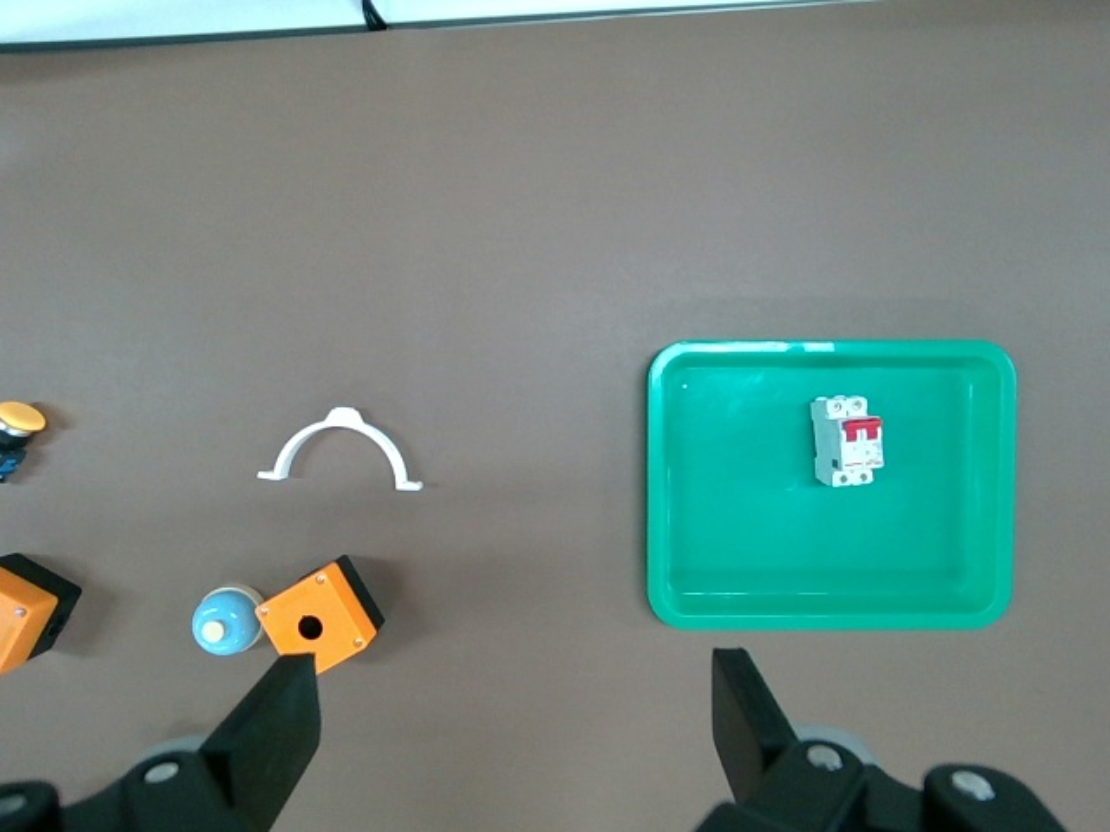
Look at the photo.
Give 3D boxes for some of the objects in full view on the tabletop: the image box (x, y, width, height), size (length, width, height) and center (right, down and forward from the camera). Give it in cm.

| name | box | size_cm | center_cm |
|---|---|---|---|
| blue round object | [193, 588, 67, 67] | [5.2, 5.2, 4.5] | [-30.1, 18.8, 62.3] |

